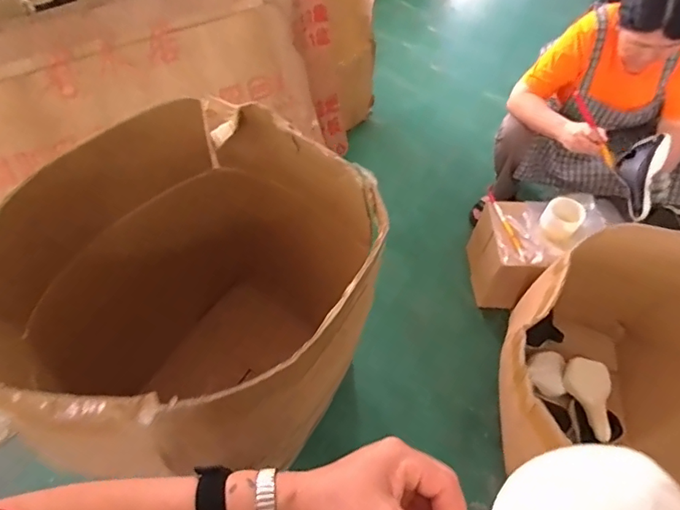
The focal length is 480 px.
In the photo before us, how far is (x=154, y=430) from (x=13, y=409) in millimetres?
204

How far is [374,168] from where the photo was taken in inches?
79.51

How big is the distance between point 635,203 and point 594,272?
0.23 meters

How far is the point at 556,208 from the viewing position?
150.0 cm

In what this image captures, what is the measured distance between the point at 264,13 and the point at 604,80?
1.04 metres

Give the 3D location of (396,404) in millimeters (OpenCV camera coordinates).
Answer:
(160, 440, 1432)

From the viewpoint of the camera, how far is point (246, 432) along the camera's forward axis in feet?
2.21

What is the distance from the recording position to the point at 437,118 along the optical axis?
2.09 meters

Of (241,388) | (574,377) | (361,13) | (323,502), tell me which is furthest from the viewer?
(361,13)

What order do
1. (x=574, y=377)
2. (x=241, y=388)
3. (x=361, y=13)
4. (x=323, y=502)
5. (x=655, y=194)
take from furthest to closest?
(x=361, y=13) → (x=574, y=377) → (x=655, y=194) → (x=241, y=388) → (x=323, y=502)

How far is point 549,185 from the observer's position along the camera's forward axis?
1.70 metres

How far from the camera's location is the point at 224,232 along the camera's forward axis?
1408 mm

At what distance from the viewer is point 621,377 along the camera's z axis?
151.8 centimetres

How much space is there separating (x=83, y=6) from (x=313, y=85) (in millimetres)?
827

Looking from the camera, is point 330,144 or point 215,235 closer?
point 215,235

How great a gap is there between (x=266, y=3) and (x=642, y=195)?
1186 millimetres

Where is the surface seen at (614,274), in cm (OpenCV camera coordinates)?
(76.2, 5.5, 144.6)

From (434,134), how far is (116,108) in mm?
1275

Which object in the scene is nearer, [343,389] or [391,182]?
[343,389]

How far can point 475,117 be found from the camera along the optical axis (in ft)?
6.83

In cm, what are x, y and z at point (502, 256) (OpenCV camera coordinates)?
(47.6, 0.6, 149.6)

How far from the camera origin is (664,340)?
4.580ft

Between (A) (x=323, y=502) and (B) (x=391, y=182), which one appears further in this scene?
(B) (x=391, y=182)
